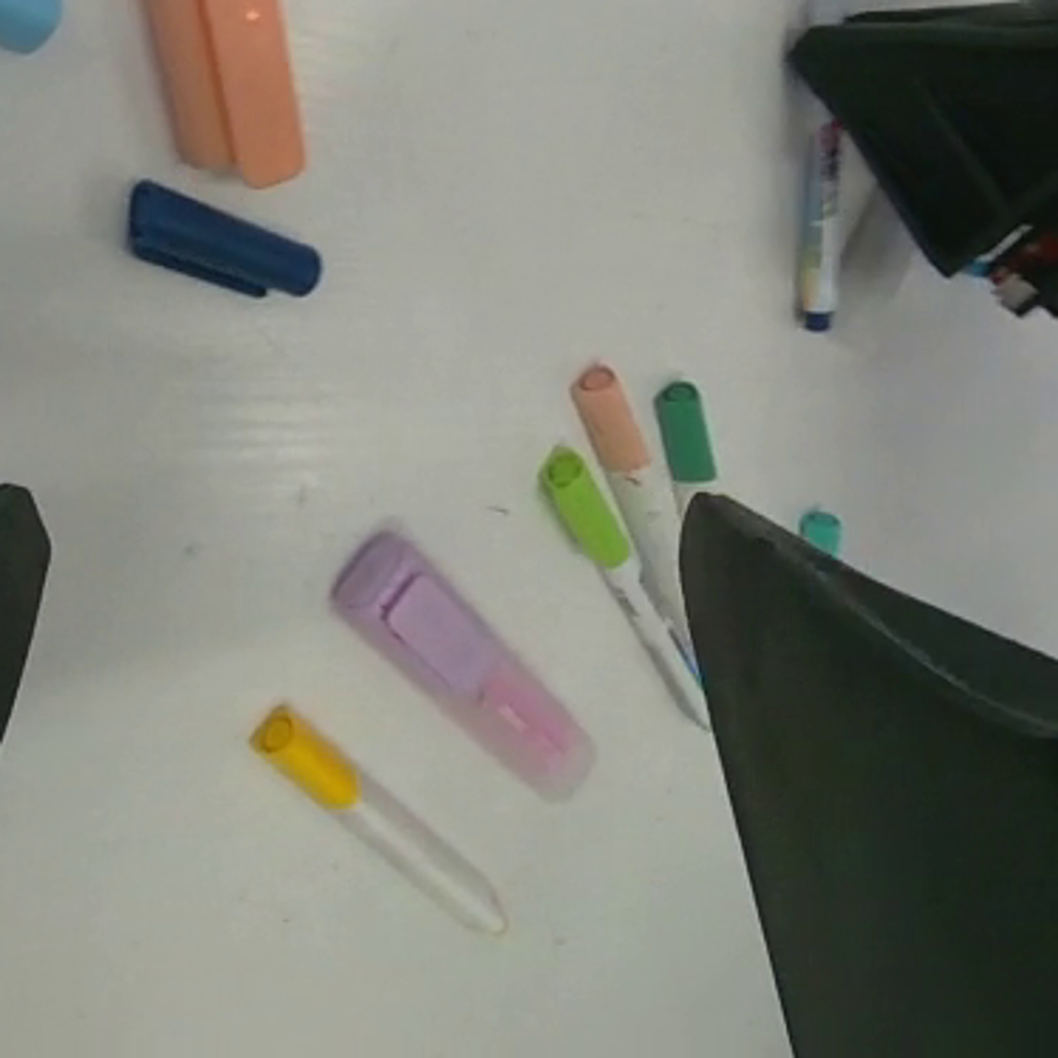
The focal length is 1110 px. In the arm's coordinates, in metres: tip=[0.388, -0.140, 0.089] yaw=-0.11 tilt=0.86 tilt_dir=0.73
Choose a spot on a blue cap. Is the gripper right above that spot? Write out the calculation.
Blue cap: at (182, 236)
Going straight down, the gripper lands at: (108, 374)
Gap right in the image ≈ 0.012 m
Gap up in the image ≈ 0.026 m
Image right, in the arm's axes = (cos(yaw), sin(yaw)) = (cos(-0.11), sin(-0.11)) = (0.994, -0.110)
Image up, in the arm's axes = (-sin(yaw), cos(yaw)) = (0.110, 0.994)
Move = gap right · image right + gap up · image up = 0.012 · (0.994, -0.110) + 0.026 · (0.110, 0.994) = (0.015, 0.025) m
Target = tip + move = (0.388, -0.140) + (0.015, 0.025) = (0.403, -0.115) m
Distance to move = √(0.015² + 0.025²) = 0.029 m
Lined up (within 0.02 m)? 0.029 ≥ 0.02, so no
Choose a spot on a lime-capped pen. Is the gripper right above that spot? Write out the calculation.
Lime-capped pen: at (578, 499)
Going straight down, the gripper lands at: (108, 374)
Gap right in the image ≈ 0.126 m
Gap up in the image ≈ -0.055 m
Image right, in the arm's axes = (cos(yaw), sin(yaw)) = (cos(-0.11), sin(-0.11)) = (0.994, -0.110)
Image up, in the arm's axes = (-sin(yaw), cos(yaw)) = (0.110, 0.994)
Move = gap right · image right + gap up · image up = 0.126 · (0.994, -0.110) + (-0.055) · (0.110, 0.994) = (0.119, -0.069) m
Target = tip + move = (0.388, -0.140) + (0.119, -0.069) = (0.507, -0.209) m
Distance to move = √(0.119² + (-0.069)²) = 0.138 m
Lined up (within 0.02 m)? 0.138 ≥ 0.02, so no
